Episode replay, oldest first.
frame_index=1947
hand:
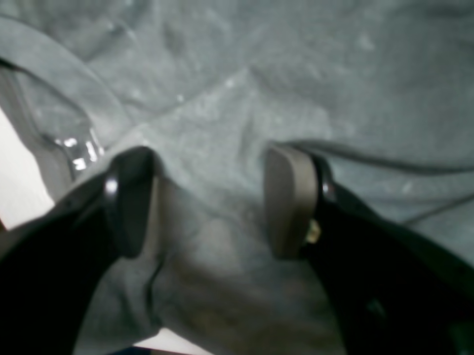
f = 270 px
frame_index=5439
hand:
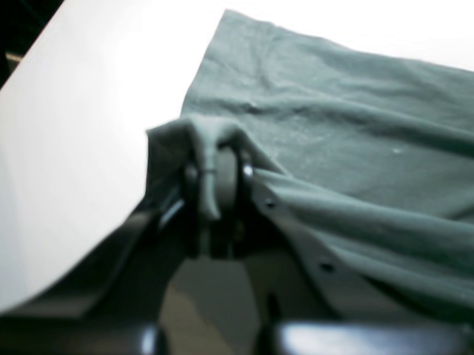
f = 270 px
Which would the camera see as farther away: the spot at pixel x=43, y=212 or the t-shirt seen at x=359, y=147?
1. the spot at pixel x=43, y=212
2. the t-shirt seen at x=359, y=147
2. the t-shirt seen at x=359, y=147
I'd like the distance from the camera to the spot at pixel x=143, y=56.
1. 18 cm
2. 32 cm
2. 32 cm
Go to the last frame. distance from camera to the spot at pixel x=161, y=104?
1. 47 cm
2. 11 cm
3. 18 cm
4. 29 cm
4. 29 cm
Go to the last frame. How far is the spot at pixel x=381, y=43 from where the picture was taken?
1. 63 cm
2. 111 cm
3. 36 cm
3. 36 cm
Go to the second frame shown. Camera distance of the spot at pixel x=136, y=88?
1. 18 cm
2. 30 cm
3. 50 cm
2. 30 cm
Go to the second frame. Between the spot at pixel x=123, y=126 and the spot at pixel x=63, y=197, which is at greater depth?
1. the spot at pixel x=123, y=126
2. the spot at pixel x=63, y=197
1. the spot at pixel x=123, y=126
